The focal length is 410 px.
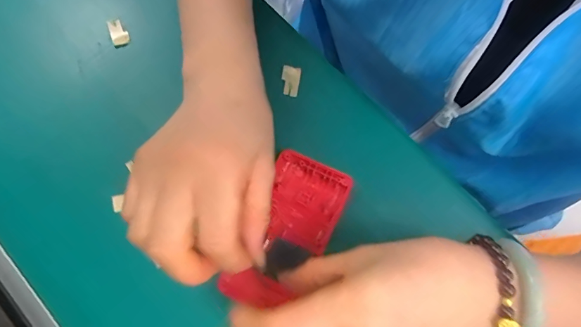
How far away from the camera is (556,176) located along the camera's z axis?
0.28m

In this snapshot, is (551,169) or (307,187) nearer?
(551,169)

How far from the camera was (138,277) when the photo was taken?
0.45m

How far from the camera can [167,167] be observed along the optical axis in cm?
21.0

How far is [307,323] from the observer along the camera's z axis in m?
0.18

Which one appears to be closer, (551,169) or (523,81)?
(523,81)

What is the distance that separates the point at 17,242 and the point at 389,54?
474mm

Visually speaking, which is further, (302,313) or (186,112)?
(186,112)

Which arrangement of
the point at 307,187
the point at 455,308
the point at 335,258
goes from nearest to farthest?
the point at 455,308, the point at 335,258, the point at 307,187

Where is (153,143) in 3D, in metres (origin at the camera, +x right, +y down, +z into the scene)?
(-0.076, -0.011, 0.226)

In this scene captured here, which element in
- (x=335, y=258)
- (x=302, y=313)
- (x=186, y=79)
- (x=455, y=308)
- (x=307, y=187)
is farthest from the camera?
(x=307, y=187)

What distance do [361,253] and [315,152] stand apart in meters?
0.18

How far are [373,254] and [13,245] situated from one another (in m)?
0.46

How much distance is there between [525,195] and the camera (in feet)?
0.99

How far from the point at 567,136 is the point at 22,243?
1.851 feet

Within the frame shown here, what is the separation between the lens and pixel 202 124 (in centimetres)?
22.6

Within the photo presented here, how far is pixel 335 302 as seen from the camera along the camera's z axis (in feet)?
0.59

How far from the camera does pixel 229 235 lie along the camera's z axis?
20.2 centimetres

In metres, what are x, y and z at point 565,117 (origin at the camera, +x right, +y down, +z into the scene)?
(0.166, -0.028, 0.253)

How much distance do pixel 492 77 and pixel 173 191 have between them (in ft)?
0.61

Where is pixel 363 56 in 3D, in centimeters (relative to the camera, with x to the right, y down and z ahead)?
(6.8, -10.0, 38.8)

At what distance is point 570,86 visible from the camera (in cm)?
24.5
